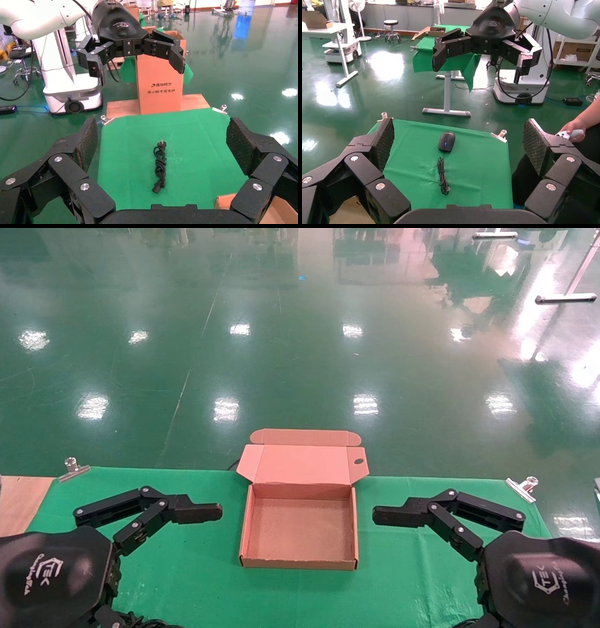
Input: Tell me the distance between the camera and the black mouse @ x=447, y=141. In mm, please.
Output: 806 millimeters from the camera.
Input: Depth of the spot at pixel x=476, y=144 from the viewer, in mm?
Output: 822 millimeters or so.
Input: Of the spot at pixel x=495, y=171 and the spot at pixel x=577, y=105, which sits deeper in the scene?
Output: Probably the spot at pixel x=577, y=105.
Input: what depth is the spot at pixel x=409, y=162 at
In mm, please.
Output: Approximately 738 millimeters.
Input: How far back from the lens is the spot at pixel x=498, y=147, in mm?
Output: Somewhere near 814 millimeters.
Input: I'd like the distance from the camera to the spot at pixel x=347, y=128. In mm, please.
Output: I'd estimate 1836 millimeters.
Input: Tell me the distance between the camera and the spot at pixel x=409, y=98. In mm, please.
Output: 2288 millimeters or so.
